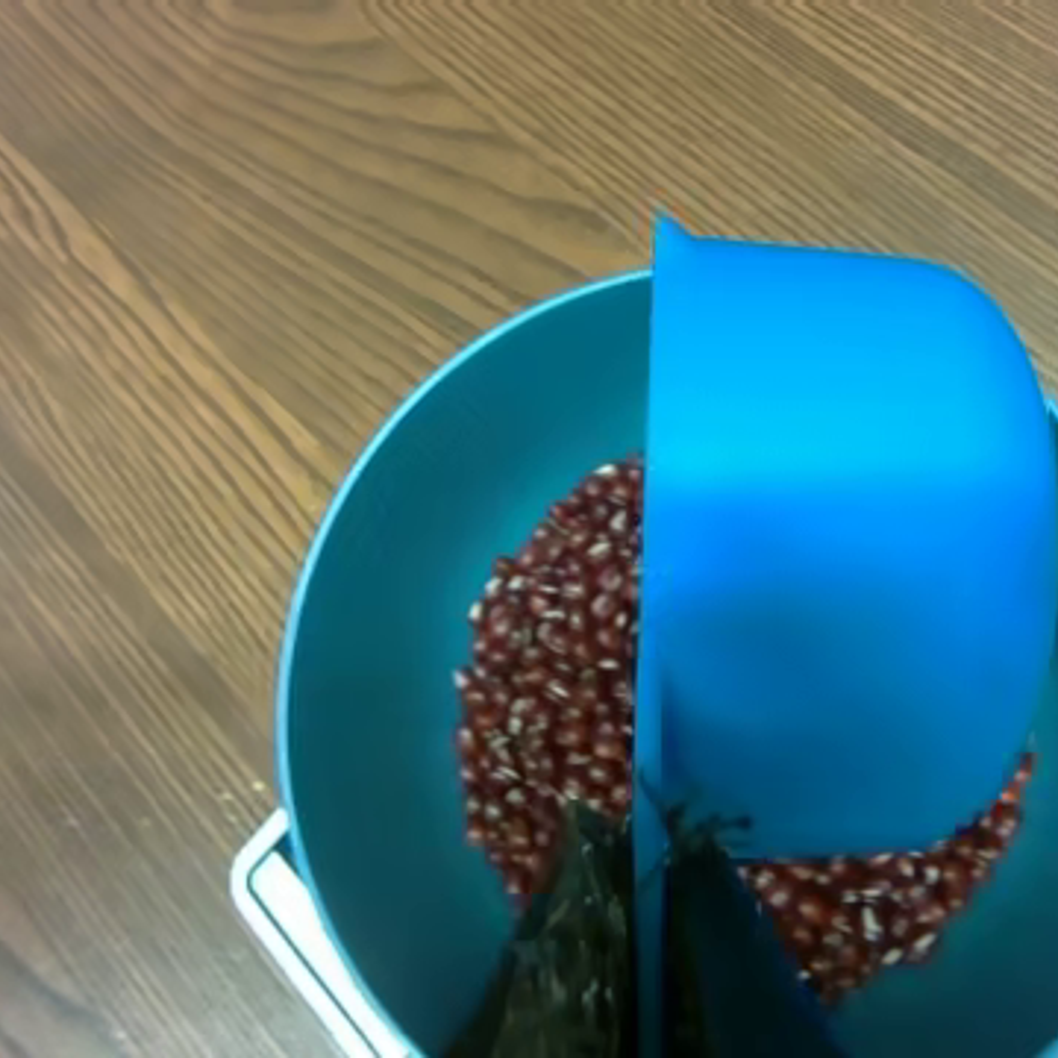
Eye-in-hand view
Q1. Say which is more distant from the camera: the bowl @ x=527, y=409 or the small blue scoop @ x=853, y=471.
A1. Ranking the bowl @ x=527, y=409 and the small blue scoop @ x=853, y=471 by depth, the farther comes out as the bowl.

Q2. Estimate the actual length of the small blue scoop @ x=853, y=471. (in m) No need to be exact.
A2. Based on the photo, the length of the small blue scoop @ x=853, y=471 is estimated at 0.07 m.

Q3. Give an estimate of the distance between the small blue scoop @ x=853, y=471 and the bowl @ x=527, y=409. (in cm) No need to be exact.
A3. Taking depth into account, the small blue scoop @ x=853, y=471 and the bowl @ x=527, y=409 are 13 cm apart.

